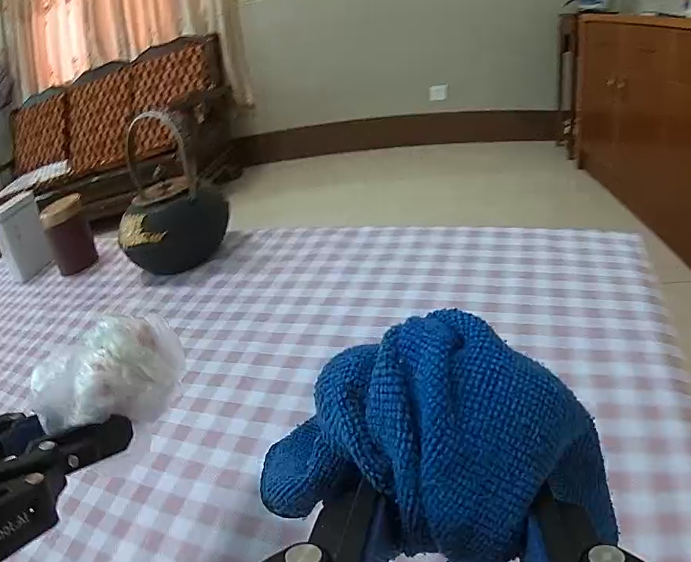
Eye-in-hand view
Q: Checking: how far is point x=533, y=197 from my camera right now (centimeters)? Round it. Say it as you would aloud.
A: One hundred eighty centimetres.
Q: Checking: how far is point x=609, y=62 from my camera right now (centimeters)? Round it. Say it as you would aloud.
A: One hundred fifty-seven centimetres.
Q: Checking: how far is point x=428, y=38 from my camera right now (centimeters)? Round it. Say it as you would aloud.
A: Two hundred thirty-four centimetres.
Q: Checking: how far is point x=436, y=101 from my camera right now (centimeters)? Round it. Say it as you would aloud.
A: Two hundred fifty-two centimetres.
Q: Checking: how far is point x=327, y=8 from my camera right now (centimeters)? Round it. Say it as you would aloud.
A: Two hundred thirty-one centimetres.
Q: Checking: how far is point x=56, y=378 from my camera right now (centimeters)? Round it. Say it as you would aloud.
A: Nineteen centimetres.
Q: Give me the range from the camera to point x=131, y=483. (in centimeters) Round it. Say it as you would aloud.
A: Twenty-nine centimetres.
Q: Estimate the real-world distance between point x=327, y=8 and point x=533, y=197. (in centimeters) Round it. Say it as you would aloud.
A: One hundred fifty-three centimetres.
